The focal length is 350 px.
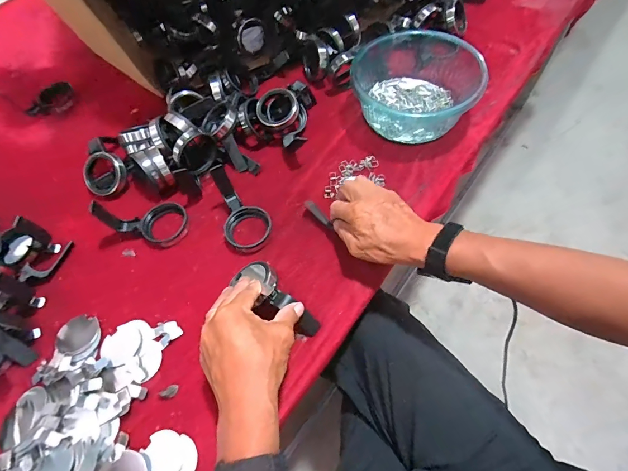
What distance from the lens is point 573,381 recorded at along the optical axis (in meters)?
1.152

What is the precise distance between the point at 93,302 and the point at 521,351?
130.8cm

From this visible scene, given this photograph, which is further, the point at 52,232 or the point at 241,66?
the point at 241,66

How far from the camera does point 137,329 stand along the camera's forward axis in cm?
49.1

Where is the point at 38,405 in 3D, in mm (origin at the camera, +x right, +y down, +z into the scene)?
(-354, 219, 445)

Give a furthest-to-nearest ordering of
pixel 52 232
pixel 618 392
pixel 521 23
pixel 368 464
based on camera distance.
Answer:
pixel 618 392 > pixel 521 23 > pixel 52 232 > pixel 368 464

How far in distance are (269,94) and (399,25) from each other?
0.328 meters

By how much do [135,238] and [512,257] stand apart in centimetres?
53.3

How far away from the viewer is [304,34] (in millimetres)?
702

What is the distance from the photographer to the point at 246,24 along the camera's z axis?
714 mm

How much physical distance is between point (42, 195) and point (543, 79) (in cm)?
277.1

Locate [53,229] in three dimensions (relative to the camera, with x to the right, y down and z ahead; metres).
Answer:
(-0.431, -0.011, 0.575)

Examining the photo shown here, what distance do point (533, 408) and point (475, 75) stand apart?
1.211 metres

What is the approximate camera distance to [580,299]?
33.8 centimetres

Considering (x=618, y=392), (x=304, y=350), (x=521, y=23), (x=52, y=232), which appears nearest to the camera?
(x=304, y=350)

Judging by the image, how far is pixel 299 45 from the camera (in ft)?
2.341

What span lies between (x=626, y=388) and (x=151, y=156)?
1444 mm

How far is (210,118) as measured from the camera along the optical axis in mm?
621

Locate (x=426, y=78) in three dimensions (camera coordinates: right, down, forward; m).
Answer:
(0.218, -0.304, 0.673)

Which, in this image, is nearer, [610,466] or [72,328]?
[72,328]

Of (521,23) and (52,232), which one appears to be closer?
(52,232)

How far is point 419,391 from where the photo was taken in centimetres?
49.7

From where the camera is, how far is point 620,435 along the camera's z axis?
3.662 feet
